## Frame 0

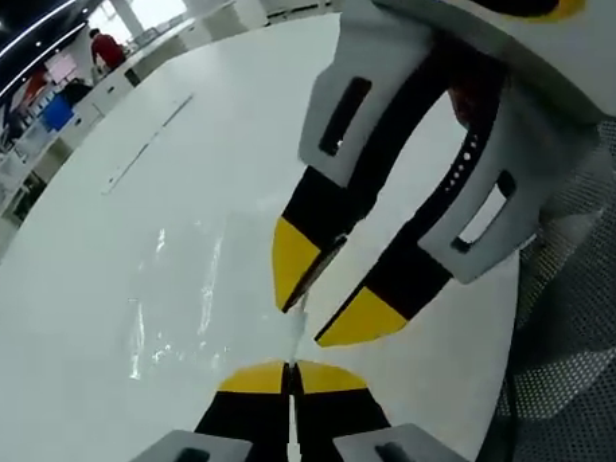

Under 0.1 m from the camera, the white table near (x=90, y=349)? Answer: No.
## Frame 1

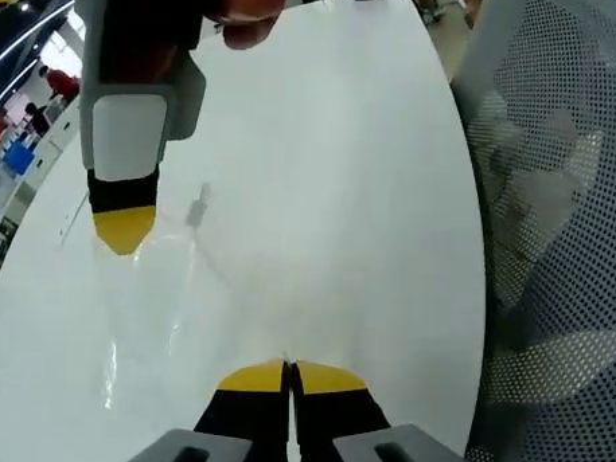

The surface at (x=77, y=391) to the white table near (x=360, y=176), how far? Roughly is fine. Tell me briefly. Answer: Close to 0.4 m.
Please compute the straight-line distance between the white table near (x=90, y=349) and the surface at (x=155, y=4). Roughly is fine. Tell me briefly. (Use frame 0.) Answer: Somewhere around 5.6 m.
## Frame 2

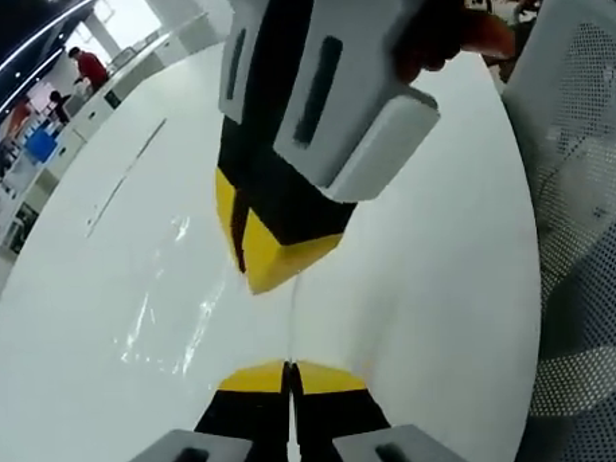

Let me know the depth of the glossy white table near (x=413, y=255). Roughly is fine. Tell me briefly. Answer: 0.2 m, roughly.
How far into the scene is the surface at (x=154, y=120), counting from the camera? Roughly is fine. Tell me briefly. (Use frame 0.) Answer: Around 0.5 m.
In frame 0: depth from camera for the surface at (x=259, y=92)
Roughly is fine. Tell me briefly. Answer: Around 0.4 m.
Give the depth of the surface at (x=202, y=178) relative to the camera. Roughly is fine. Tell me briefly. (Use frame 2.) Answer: Close to 0.3 m.
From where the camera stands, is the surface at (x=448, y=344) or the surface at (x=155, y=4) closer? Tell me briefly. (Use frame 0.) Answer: That would be the surface at (x=448, y=344).
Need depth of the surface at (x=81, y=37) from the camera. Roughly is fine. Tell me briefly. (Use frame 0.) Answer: About 3.1 m.
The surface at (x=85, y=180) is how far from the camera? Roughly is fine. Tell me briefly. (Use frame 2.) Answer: I'd say 0.5 m.
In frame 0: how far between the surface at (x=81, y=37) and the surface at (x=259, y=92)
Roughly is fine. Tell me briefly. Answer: roughly 6.0 m
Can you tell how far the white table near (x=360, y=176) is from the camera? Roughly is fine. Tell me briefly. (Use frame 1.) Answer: It's roughly 0.2 m from the lens.
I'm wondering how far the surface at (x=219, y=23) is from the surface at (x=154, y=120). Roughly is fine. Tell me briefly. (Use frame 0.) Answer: The distance is about 3.3 m.
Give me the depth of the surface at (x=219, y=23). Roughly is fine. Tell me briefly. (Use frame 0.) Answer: I'd say 2.7 m.
